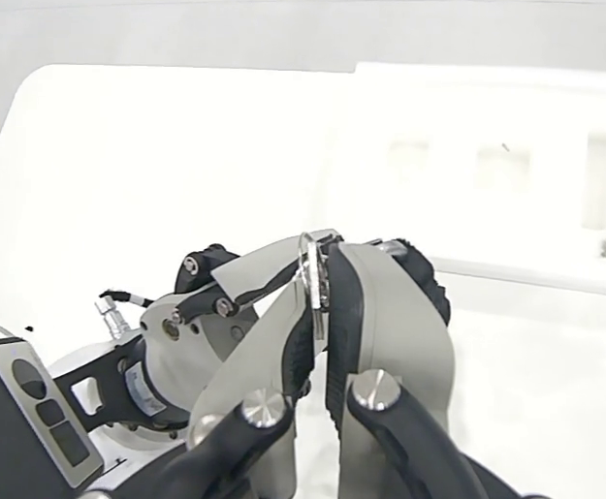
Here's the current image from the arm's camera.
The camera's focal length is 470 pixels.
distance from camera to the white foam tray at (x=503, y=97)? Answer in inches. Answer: 17.7 in
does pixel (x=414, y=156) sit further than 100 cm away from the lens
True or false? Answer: False
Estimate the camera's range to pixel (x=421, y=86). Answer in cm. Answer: 47.5 cm
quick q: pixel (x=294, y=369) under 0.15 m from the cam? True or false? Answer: True
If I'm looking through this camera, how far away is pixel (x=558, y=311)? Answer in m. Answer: 0.413 m
